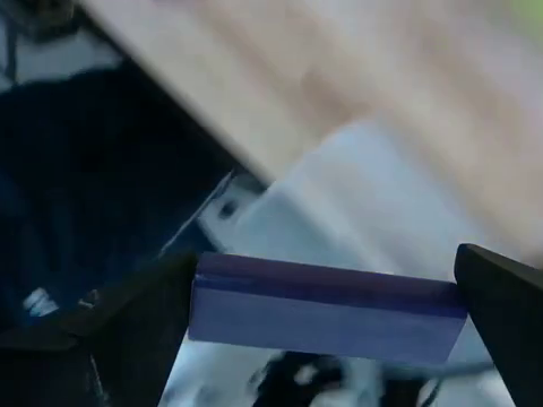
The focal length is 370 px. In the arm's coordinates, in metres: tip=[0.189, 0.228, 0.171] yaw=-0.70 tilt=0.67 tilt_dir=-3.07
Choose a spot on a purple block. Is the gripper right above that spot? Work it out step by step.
Purple block: at (326, 308)
Going straight down, the gripper lands at: (337, 264)
Gap right in the image ≈ 0.004 m
Gap up in the image ≈ 0.002 m
Image right, in the arm's axes = (cos(yaw), sin(yaw)) = (cos(-0.70), sin(-0.70)) = (0.765, -0.644)
Image up, in the arm's axes = (-sin(yaw), cos(yaw)) = (0.644, 0.765)
Move = gap right × image right + gap up × image up = 0.004 × (0.765, -0.644) + 0.002 × (0.644, 0.765) = (0.004, -0.001) m
New position = tip + move = (0.189, 0.228) + (0.004, -0.001) = (0.193, 0.227) m
Length of the move = √(0.004² + (-0.001)²) = 0.004 m
Lined up (within 0.02 m)? 0.004 < 0.02, so yes
